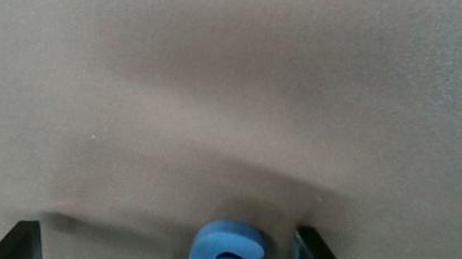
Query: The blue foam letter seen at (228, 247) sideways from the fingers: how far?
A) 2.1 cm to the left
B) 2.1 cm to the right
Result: B
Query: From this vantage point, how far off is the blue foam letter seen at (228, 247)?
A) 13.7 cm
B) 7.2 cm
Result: A
